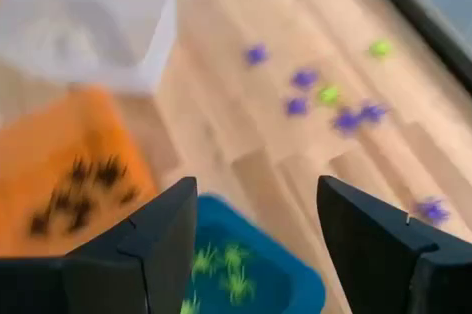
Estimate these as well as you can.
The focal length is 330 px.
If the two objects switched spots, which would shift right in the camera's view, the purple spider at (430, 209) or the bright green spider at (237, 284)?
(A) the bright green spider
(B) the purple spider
A

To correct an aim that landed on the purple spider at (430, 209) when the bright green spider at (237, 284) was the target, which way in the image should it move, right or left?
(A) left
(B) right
A

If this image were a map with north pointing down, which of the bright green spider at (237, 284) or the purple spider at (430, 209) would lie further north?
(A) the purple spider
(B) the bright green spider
B

